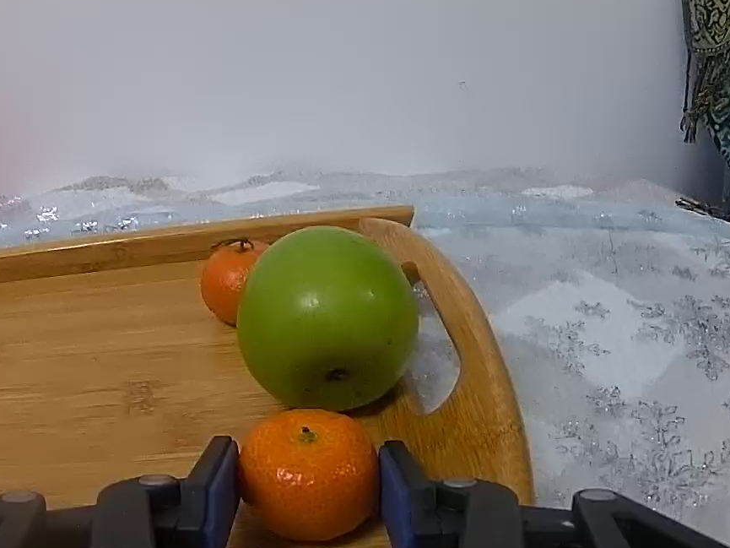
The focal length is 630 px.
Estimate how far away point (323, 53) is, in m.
0.54
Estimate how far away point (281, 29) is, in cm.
53.4
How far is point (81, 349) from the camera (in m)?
0.25
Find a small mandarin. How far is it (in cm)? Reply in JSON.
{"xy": [309, 475], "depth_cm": 13.0}
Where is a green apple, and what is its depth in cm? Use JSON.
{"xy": [327, 319], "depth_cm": 17.6}
